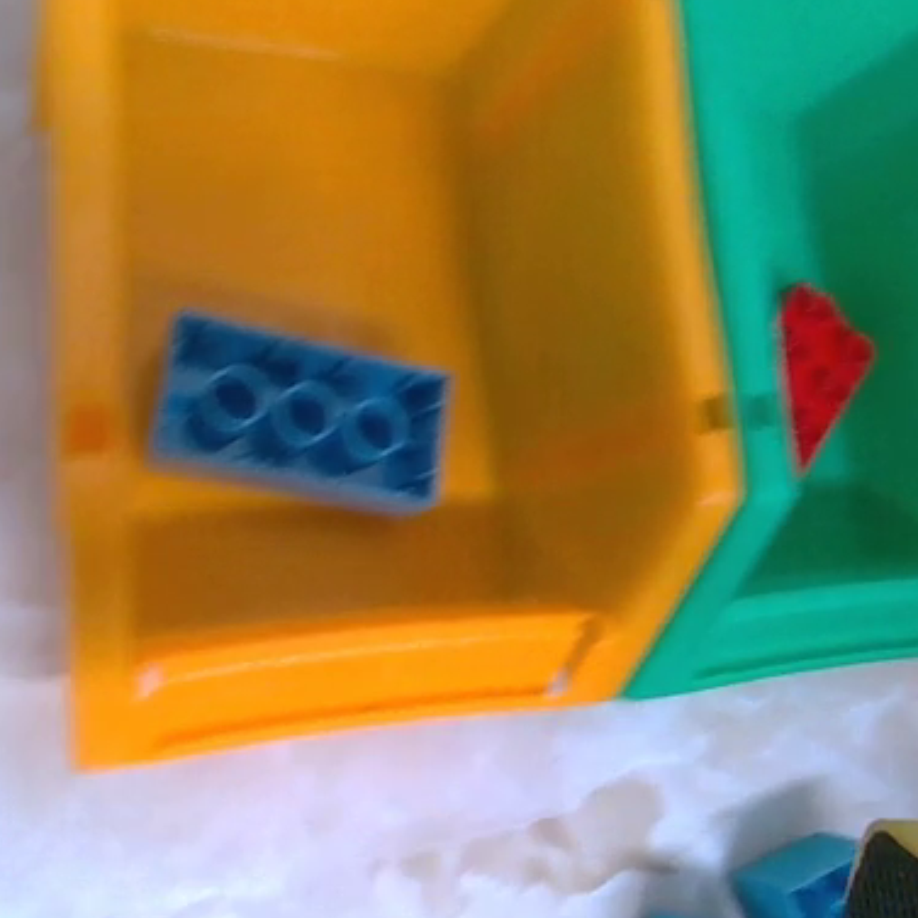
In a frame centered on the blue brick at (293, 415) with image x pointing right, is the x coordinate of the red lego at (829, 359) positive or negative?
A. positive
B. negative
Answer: A.
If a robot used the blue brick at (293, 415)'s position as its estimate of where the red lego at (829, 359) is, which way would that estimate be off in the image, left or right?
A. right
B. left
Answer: B.
